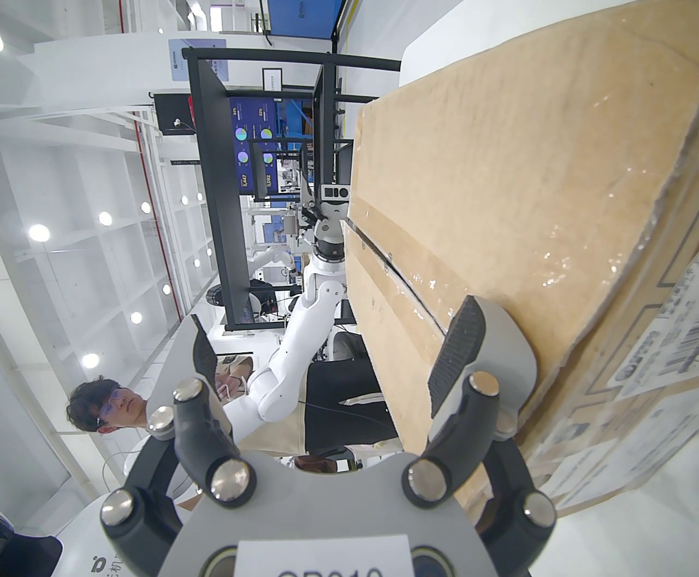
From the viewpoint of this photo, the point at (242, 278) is 95 cm away.
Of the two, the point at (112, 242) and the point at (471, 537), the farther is the point at (112, 242).
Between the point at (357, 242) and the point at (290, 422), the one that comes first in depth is the point at (357, 242).
